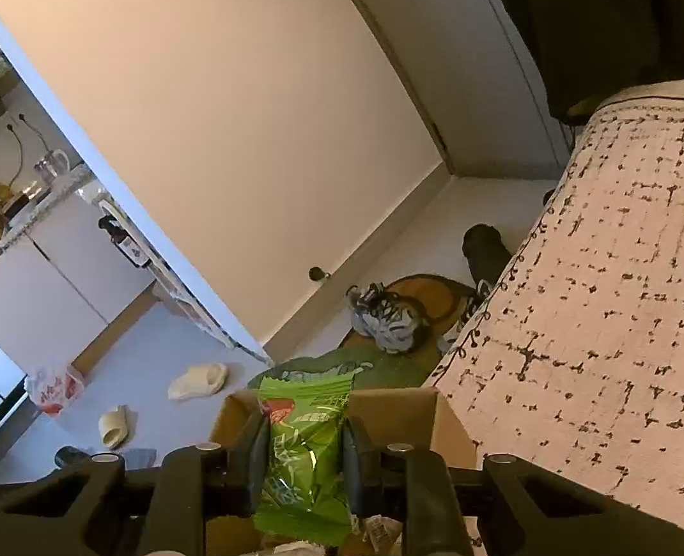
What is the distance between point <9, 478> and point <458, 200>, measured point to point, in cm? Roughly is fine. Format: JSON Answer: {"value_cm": 224}
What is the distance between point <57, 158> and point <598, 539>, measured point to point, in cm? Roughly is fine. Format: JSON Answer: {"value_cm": 269}
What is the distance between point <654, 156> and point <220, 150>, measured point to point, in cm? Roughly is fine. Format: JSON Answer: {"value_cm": 99}
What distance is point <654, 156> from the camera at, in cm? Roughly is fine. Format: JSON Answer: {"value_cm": 39}
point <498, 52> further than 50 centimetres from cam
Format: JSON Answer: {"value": true}
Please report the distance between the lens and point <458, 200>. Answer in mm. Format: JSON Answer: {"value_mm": 1468}
